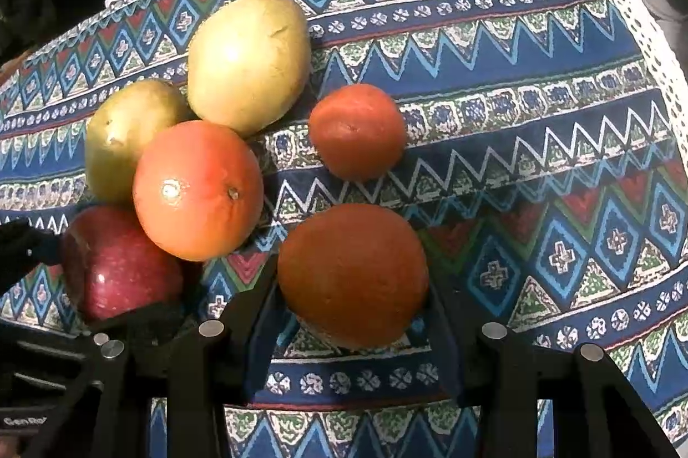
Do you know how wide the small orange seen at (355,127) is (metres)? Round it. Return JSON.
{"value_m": 0.04}

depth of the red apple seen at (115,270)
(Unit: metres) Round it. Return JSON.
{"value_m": 0.12}

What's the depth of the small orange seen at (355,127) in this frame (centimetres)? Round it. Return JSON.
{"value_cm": 15}

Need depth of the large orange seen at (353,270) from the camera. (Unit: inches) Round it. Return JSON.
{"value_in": 3}

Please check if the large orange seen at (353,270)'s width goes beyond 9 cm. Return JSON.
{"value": false}

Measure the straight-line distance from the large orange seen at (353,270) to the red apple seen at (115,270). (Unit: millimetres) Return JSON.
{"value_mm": 115}

